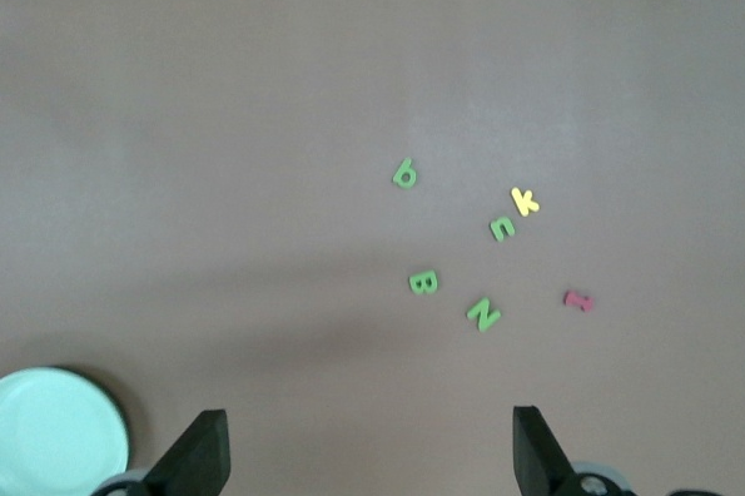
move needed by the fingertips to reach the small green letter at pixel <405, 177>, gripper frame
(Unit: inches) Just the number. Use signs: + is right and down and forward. [+0.7, -3.3, +16.6]
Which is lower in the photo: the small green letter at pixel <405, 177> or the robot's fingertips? the robot's fingertips
